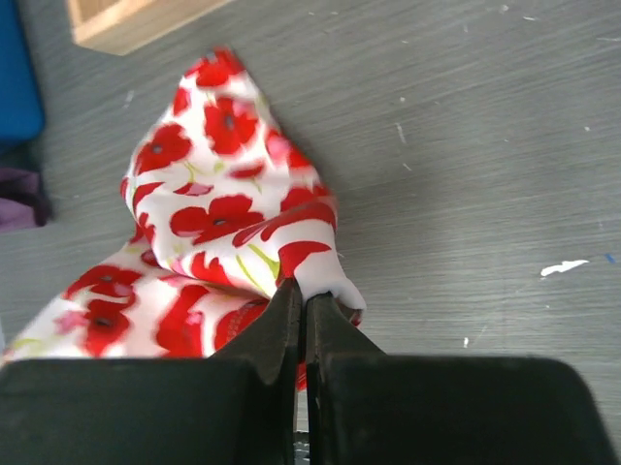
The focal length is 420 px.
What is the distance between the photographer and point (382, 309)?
35.5 centimetres

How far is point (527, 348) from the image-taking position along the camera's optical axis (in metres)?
0.304

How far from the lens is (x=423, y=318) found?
339mm

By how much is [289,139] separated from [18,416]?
0.356 meters

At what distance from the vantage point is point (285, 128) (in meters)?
0.374

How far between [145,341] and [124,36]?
1.019 feet

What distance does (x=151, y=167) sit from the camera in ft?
1.262

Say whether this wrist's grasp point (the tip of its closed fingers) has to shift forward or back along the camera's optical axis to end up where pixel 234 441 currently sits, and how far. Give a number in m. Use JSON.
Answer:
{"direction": "back", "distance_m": 0.116}

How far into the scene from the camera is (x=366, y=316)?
36.4 cm

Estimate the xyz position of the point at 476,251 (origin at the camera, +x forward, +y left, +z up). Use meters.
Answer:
(0.311, -0.124, -0.014)

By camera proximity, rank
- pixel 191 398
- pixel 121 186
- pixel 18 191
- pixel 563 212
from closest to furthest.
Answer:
1. pixel 191 398
2. pixel 563 212
3. pixel 121 186
4. pixel 18 191

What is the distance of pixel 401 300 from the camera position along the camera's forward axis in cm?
34.6

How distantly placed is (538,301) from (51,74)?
58.9 cm

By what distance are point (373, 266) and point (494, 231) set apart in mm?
100

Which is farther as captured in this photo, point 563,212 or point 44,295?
point 44,295

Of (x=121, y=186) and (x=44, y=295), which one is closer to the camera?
(x=121, y=186)

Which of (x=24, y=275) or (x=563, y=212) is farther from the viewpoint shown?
(x=24, y=275)

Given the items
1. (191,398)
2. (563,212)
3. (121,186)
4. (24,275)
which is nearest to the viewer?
(191,398)

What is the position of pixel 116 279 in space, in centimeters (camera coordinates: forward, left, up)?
(31.2, 14.4, -3.5)

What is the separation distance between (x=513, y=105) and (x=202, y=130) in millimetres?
261

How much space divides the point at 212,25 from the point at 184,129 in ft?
0.330

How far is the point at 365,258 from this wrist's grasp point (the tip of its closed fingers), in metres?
0.213

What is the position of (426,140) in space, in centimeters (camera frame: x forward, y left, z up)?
(31.7, -8.8, 6.9)

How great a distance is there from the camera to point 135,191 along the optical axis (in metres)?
0.373

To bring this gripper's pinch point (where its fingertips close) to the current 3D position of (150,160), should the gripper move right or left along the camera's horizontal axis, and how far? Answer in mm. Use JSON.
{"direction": "left", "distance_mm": 145}

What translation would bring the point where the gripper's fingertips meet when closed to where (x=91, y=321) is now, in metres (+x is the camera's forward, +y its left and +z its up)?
(0.133, 0.145, -0.040)

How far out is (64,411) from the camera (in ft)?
0.102
